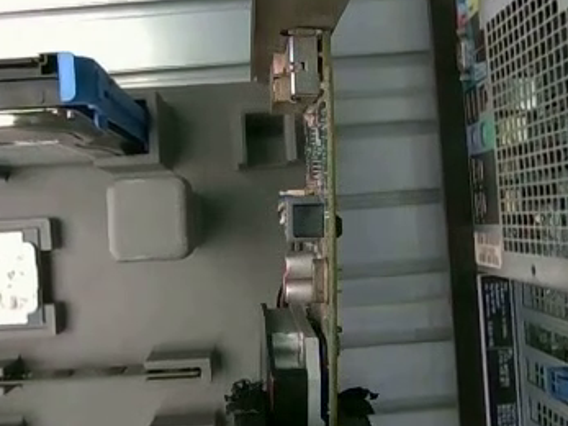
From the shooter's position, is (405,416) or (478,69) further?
(405,416)

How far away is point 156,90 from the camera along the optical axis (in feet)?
1.068

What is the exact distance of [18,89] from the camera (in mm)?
212

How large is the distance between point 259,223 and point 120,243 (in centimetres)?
14.9

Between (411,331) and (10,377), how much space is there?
22.3 cm

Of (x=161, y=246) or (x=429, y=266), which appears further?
(x=429, y=266)

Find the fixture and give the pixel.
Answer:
[87, 169]

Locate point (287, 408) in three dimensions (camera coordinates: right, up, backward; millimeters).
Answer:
(1, -42, -140)

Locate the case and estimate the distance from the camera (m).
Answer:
(542, 128), 0.266 m

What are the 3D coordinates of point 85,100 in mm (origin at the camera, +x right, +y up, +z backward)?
(-66, 37, -211)

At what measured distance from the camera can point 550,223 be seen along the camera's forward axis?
10.44 inches

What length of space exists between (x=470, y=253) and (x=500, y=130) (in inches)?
2.99

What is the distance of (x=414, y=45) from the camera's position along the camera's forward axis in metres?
0.371

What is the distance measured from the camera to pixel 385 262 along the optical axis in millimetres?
372

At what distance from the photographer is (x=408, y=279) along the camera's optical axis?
1.220ft

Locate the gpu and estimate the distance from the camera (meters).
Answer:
[320, 228], 0.155 meters

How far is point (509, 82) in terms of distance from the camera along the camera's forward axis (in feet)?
0.974

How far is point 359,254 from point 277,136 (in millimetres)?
87

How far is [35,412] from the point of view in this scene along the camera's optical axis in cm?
35.7

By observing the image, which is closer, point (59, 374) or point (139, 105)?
point (139, 105)
